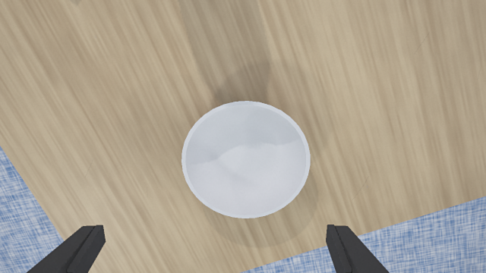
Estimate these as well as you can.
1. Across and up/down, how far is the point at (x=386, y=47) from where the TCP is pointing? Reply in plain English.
116 mm right and 40 mm up in the gripper's own frame.
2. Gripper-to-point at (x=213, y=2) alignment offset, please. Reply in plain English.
The offset is 13 mm left and 72 mm up.
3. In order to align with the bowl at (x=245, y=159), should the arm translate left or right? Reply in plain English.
Right, that's it.
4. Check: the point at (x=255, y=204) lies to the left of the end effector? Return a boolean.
false
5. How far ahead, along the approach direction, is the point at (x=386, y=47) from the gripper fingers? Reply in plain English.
That'd be 178 mm.
